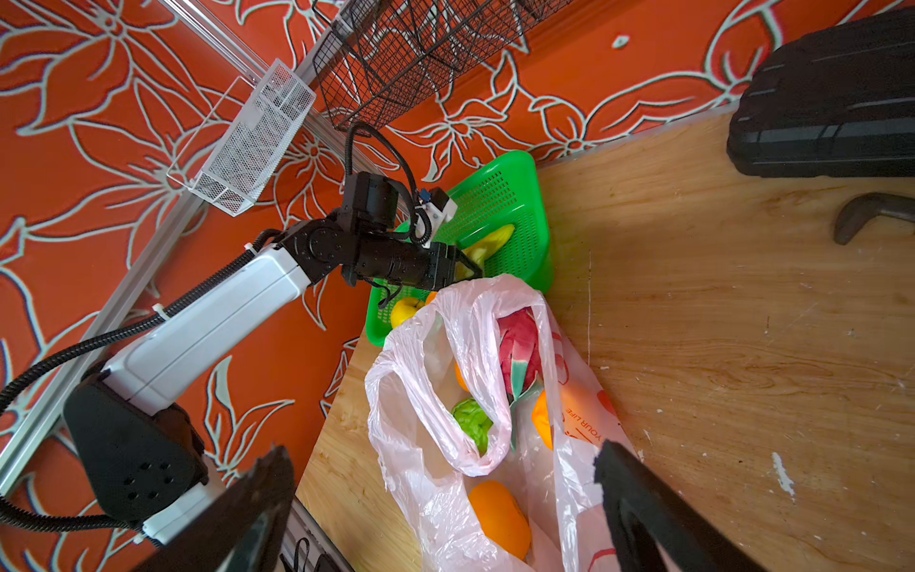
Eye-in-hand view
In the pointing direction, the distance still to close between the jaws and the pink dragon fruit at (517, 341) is 25.6 centimetres.
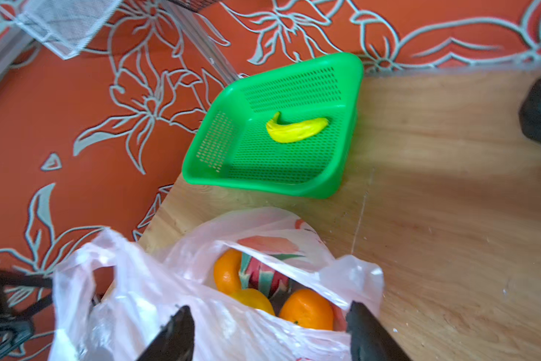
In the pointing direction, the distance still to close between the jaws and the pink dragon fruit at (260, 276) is 18.9 centimetres.
